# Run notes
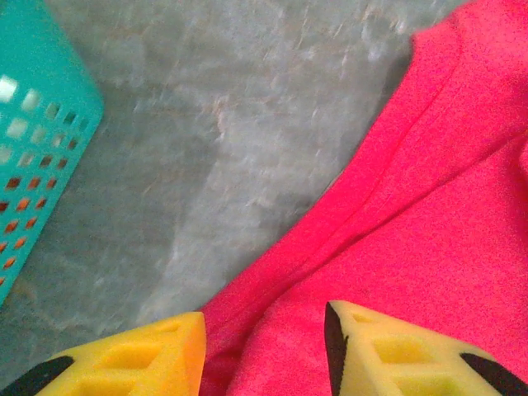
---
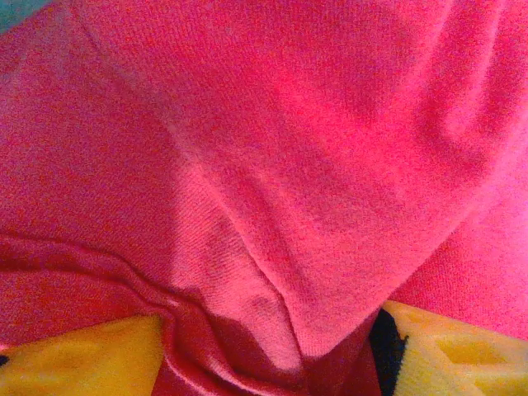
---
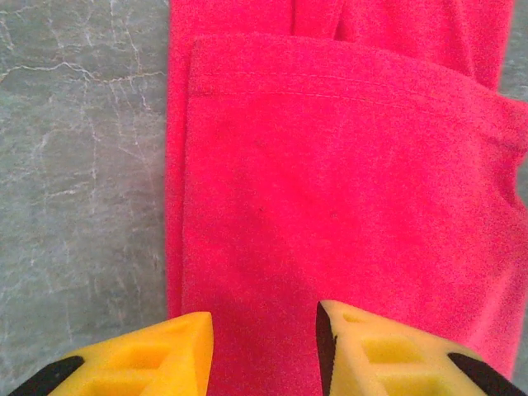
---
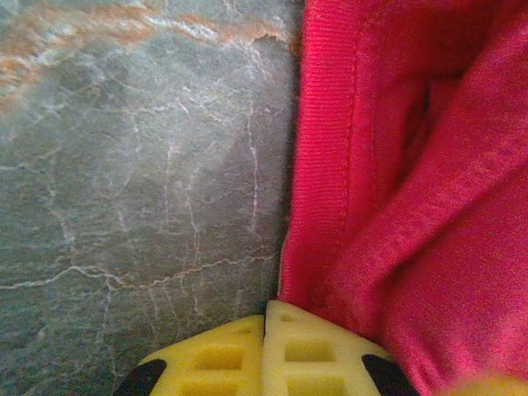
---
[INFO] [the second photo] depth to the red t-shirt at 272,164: 7.7 centimetres
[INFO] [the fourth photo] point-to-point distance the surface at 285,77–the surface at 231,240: 4.1 centimetres
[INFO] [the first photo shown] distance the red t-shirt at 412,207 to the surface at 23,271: 20.2 centimetres
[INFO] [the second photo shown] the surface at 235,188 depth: 7.9 centimetres
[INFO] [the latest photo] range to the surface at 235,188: 7.7 centimetres
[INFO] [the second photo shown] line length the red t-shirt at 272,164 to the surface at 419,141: 3.9 centimetres
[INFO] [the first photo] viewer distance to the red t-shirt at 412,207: 15.4 centimetres
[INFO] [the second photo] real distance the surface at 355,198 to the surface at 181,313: 5.4 centimetres
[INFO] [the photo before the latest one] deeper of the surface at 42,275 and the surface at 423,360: the surface at 42,275
